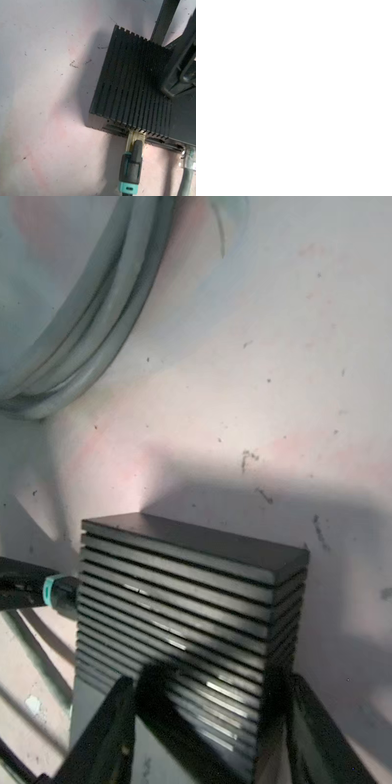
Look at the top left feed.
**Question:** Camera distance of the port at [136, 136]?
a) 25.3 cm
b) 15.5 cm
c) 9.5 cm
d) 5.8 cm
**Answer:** c

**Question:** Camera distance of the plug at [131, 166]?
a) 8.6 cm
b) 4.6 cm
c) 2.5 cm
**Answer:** a

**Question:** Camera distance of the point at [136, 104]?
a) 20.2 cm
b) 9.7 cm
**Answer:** b

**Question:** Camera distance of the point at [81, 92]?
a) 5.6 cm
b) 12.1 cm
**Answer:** b

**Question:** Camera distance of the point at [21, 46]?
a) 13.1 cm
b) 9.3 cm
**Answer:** a

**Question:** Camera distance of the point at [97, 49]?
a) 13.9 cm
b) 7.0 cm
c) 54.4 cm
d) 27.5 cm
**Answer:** a

